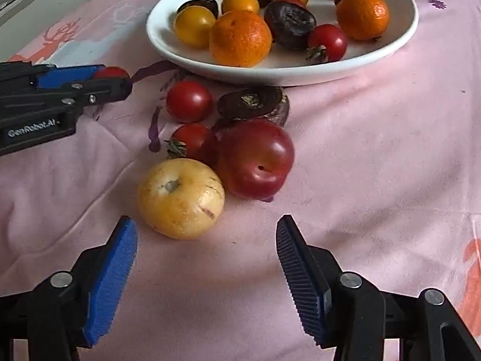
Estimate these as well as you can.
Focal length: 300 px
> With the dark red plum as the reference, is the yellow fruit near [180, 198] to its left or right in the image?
left
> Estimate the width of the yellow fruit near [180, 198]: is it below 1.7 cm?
No.
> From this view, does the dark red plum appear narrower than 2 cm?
No.
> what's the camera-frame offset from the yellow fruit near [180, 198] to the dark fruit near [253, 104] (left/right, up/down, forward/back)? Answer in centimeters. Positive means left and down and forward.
[-4, -5, +5]
